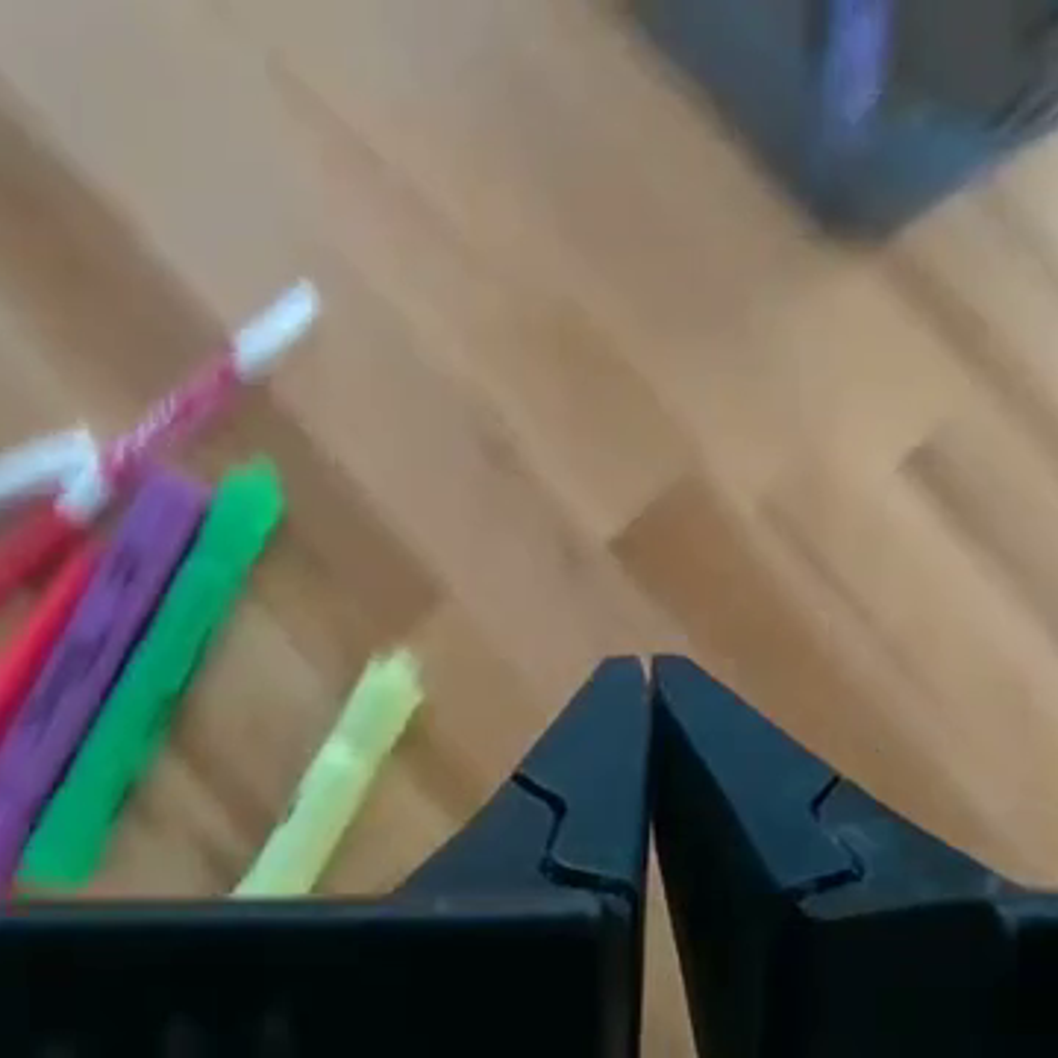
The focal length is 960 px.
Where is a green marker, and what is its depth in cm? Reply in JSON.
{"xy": [66, 847], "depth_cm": 24.3}
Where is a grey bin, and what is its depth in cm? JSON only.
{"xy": [1000, 74], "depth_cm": 33.5}
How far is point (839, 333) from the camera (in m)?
0.313
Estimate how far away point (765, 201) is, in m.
0.315
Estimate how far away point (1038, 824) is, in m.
0.303
